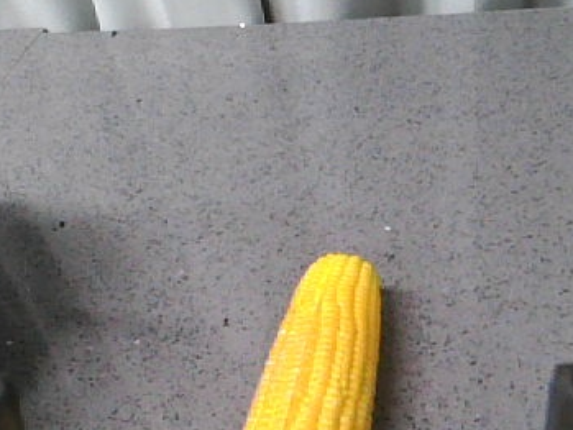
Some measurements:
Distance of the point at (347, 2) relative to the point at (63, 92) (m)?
Around 0.242 metres.

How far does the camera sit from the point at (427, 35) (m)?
Around 0.615 metres.

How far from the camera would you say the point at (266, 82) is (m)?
Around 0.599 metres.

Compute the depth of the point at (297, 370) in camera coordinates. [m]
Around 0.335 metres.

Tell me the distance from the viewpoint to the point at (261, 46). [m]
Around 0.641 metres.

